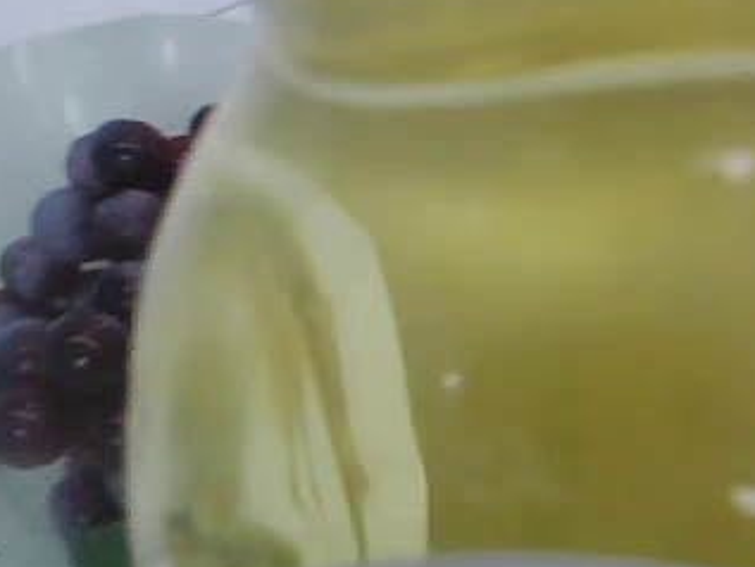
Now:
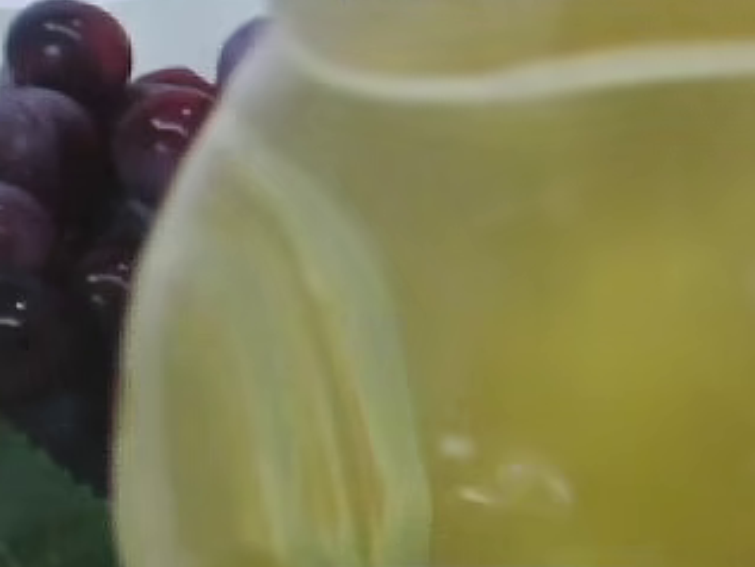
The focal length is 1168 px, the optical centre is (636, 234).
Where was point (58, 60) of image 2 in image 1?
[129, 165]
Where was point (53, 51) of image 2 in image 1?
[125, 159]
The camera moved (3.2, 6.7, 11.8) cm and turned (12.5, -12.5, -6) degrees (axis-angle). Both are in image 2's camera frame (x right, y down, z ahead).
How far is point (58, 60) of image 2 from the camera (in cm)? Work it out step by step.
In image 1: (129, 165)
Lens distortion: small
With the camera's turn undone = (129, 165) rotated by (-12.5, 12.5, 6) degrees = (404, 381)
Parallax in x = 404 - 58 = 346 px
Pixels from centre = 404 - 636 = -232 px
Depth = (focal length * move right - pixels from centre * move ahead) / parallax = (1168 * 3.2 - (-232) * 11.8) / 346 = (3737.6 - (-2737.6)) / 346 = 6475.2 / 346 = 18.7 cm
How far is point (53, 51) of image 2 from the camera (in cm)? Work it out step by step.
In image 1: (125, 159)
Lens distortion: small
With the camera's turn undone = (125, 159) rotated by (-12.5, 12.5, 6) degrees = (402, 375)
Parallax in x = 402 - 53 = 349 px
Pixels from centre = 402 - 636 = -234 px
Depth = (focal length * move right - pixels from centre * move ahead) / parallax = (1168 * 3.2 - (-234) * 11.8) / 349 = (3737.6 - (-2761.2)) / 349 = 6498.8 / 349 = 18.6 cm
